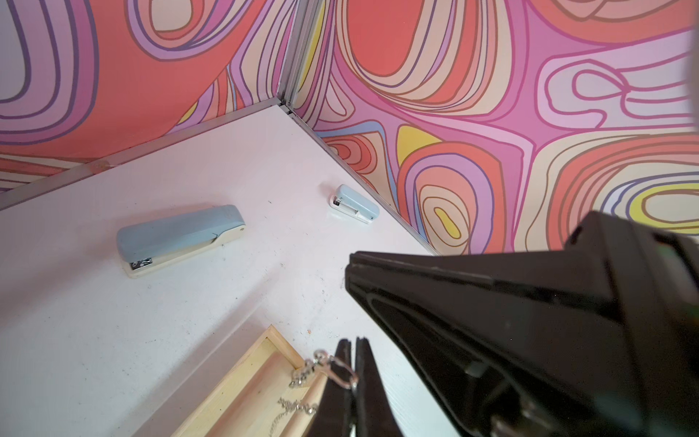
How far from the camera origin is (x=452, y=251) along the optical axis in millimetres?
644

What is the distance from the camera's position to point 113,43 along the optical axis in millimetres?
310

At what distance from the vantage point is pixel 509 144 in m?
0.447

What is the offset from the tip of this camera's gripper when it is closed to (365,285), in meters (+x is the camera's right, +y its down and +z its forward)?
(0.006, -0.024, 0.005)

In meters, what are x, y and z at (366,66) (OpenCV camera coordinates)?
(0.035, -0.294, 0.514)

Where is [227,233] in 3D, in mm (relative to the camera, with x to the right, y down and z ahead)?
(-185, 26, 369)

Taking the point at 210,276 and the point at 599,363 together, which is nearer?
the point at 599,363

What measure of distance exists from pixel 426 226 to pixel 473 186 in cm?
16.1

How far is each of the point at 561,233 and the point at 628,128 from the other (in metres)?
0.195

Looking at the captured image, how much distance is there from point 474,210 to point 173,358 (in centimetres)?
58.0

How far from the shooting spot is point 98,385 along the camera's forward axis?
26.1 centimetres

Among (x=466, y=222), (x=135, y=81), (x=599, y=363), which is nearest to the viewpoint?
(x=599, y=363)

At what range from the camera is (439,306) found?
76 millimetres

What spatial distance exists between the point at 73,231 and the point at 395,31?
1.883ft

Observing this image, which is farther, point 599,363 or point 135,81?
point 135,81

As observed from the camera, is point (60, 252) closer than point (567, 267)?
No

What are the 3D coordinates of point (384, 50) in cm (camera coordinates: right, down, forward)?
(6.8, -30.3, 48.1)

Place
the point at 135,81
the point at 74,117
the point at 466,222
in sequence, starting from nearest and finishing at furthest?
the point at 74,117 < the point at 135,81 < the point at 466,222

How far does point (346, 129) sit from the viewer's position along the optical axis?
62.0 cm

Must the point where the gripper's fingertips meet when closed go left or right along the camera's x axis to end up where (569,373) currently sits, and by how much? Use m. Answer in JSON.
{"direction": "right", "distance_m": 0.048}

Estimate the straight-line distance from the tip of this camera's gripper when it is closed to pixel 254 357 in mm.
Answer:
300

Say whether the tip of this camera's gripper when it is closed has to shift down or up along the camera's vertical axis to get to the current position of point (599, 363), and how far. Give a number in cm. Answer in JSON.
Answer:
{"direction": "up", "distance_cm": 2.0}

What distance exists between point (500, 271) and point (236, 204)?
431 millimetres

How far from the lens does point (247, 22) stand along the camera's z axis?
0.438 metres

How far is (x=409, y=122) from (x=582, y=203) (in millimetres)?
343

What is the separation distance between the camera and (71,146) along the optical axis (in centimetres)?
34.4

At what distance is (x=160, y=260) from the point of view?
1.074 ft
